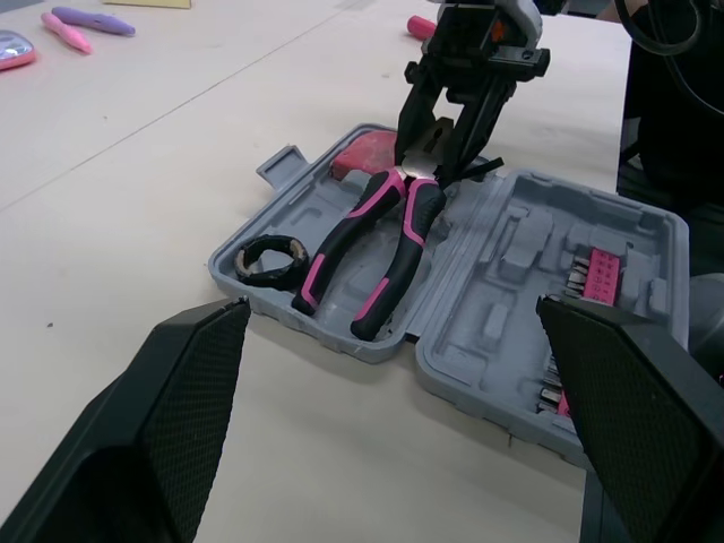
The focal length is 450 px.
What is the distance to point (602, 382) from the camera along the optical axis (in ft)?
0.254

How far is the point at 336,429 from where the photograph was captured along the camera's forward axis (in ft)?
0.677

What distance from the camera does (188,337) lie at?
0.072m

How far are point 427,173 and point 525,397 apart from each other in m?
0.134

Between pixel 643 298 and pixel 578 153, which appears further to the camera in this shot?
pixel 578 153

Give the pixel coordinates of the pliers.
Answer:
(416,240)

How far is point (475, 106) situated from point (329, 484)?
0.713 feet

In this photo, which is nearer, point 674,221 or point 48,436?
point 48,436

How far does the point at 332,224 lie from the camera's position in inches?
11.57

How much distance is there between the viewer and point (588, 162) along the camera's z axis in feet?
1.253

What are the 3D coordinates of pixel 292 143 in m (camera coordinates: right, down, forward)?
(-0.061, -0.115, 0.387)

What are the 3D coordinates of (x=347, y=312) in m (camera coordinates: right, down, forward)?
(-0.008, 0.021, 0.246)

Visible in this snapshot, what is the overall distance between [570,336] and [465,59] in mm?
218

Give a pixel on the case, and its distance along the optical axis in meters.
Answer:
[498,329], 0.237 meters

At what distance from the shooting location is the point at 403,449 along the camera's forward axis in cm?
20.1

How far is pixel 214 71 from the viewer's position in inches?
19.20

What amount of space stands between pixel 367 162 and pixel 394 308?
0.468 feet

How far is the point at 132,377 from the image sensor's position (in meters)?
0.064

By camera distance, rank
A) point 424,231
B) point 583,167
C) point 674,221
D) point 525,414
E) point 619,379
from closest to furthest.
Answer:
point 619,379 < point 525,414 < point 424,231 < point 674,221 < point 583,167
